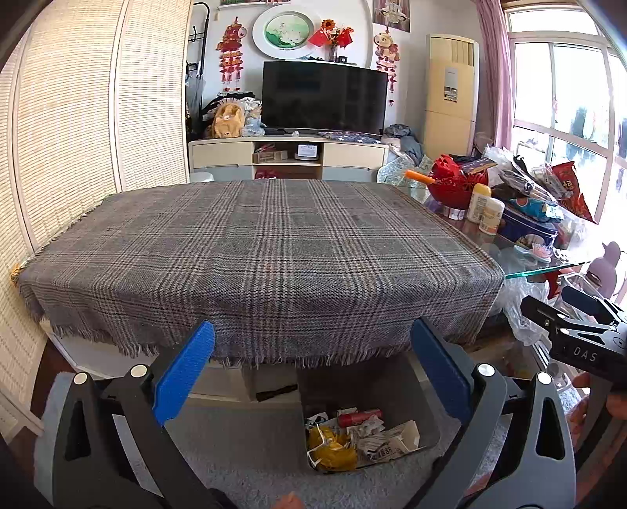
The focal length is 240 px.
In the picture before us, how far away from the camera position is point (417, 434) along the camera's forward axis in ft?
0.901

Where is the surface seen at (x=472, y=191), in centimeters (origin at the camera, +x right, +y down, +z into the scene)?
(42.7, -16.4, 53.7)

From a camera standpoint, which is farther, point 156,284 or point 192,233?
point 192,233

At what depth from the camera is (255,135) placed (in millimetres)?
1535

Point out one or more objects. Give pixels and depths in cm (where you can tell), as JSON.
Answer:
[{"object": "grey plaid woven tablecloth", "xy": [259, 251], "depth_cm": 34.5}, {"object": "dark open-topped bin", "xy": [425, 396]}]

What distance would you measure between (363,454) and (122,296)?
0.483 meters

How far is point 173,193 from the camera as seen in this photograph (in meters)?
0.588

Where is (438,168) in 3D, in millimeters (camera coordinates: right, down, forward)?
(372, -252, 622)

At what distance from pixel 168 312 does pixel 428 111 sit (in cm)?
222.6

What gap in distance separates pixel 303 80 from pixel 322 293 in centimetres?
200.0

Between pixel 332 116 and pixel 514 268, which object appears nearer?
pixel 514 268

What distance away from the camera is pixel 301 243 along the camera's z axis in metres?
0.371

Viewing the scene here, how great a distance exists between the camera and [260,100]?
1745 millimetres

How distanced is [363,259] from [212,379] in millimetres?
386

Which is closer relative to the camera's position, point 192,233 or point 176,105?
point 192,233

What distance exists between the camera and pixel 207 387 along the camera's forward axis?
43.4 centimetres

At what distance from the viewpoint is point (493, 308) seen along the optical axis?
45.0 centimetres

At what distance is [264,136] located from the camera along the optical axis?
5.136 ft
